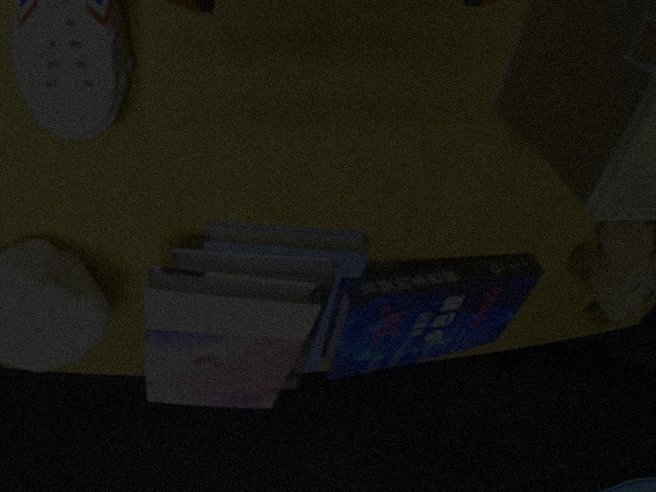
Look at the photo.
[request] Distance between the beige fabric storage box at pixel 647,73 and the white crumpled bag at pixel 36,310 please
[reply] 53.7 cm.
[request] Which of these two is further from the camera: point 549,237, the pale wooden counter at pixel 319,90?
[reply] Point 549,237.
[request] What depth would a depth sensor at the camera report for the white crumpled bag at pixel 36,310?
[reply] 40.0 cm.
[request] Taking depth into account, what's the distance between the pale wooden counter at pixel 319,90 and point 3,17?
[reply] 27.0 cm.
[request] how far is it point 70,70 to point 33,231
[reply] 24.7 cm.
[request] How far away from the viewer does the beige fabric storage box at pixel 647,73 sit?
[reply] 24.1 cm.
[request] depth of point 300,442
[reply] 73.1 cm.
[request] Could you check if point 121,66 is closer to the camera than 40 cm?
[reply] Yes.
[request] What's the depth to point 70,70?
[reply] 27.7 cm.
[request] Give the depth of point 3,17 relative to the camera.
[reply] 27.0 cm.
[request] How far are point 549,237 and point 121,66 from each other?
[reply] 55.3 cm.
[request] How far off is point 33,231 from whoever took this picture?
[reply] 44.7 cm.
